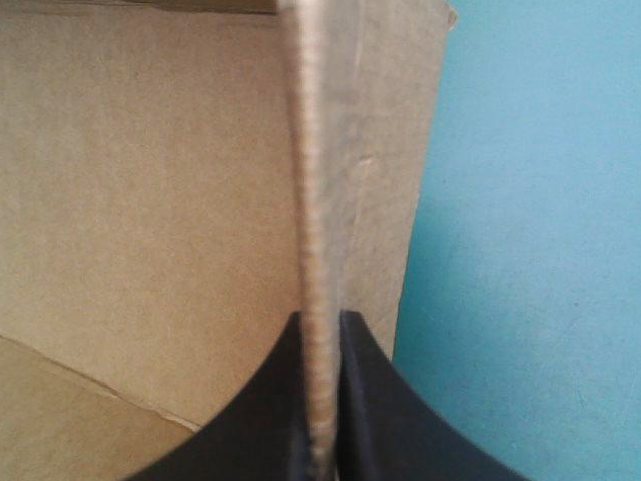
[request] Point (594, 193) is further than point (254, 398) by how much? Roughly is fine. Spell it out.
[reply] nine inches
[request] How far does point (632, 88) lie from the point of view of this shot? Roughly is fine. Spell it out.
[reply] thirteen inches
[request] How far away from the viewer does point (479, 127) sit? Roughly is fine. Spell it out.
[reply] thirteen inches
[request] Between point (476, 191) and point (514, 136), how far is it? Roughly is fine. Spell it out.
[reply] two inches
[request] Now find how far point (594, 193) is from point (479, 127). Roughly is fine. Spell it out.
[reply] three inches
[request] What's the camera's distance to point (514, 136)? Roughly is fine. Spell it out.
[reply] thirteen inches
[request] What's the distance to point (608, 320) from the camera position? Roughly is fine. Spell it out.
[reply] twelve inches
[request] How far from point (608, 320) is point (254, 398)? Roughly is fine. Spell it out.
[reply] eleven inches
